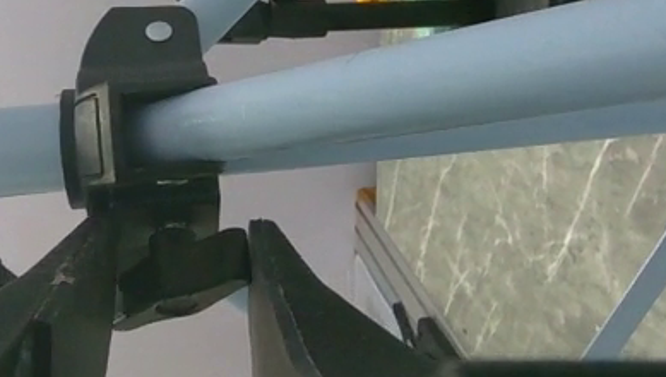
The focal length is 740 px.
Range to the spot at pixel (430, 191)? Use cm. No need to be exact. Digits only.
62

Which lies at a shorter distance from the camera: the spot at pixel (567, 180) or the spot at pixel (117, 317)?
spot at pixel (117, 317)

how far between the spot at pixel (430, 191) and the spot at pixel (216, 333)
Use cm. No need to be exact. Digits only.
34

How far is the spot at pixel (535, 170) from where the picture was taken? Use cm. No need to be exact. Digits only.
45

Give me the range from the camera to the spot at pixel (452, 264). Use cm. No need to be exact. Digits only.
59

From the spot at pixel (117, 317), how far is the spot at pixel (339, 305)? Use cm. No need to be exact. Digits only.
6

